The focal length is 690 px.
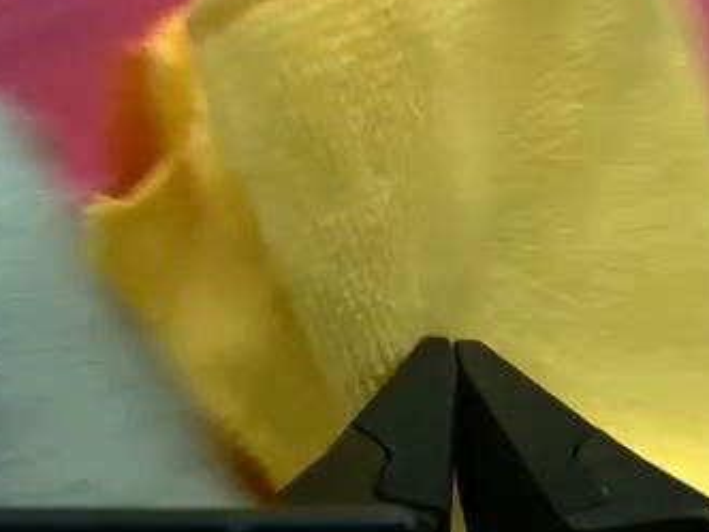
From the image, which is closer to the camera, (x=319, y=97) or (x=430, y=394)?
(x=430, y=394)

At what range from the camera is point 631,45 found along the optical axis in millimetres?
135

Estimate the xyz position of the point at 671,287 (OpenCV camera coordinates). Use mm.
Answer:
(65, 4, 137)

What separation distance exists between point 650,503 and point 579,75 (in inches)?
3.73

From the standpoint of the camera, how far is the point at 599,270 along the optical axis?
0.132 m

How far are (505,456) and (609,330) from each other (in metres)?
0.070

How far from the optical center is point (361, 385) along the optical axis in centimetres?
10.8

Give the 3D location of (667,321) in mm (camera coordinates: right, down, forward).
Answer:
(64, 11, 137)

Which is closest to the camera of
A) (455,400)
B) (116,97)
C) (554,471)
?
(554,471)

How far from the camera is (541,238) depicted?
5.01 inches

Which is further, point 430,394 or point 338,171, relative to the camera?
point 338,171

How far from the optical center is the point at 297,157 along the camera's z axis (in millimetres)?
106

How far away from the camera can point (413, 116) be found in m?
0.113

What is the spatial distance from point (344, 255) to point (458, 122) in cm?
3.2

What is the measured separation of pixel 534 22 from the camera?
126 millimetres

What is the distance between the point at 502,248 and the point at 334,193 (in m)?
0.035

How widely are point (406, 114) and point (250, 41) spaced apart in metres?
0.027

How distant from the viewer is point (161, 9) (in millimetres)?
173

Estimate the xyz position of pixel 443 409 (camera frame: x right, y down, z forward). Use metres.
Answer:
(0.010, 0.016, 0.078)

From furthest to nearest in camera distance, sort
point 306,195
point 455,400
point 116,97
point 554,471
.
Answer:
1. point 116,97
2. point 306,195
3. point 455,400
4. point 554,471

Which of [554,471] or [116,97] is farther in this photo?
[116,97]

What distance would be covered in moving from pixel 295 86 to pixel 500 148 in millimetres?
40

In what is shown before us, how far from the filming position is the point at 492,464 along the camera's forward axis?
7.6cm
